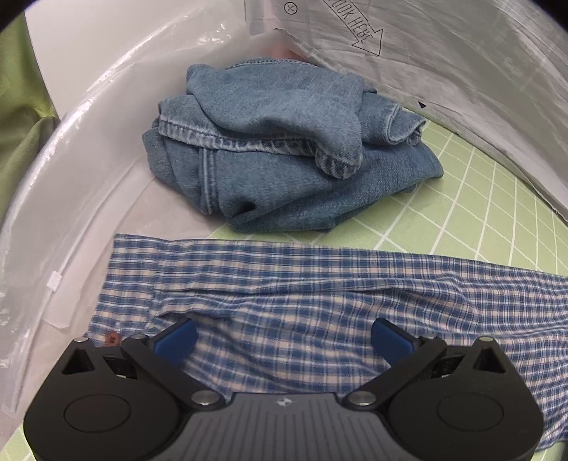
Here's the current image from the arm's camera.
### Which is the far one, pixel (394, 447) or pixel (229, 77)?
Pixel (229, 77).

### Report the depth value at pixel (120, 155).
22.3 cm.

### Camera-to-pixel (98, 227) range?
19.7 cm.

### Let me check the distance from pixel (272, 343) to pixel (310, 328).
2.2 cm.

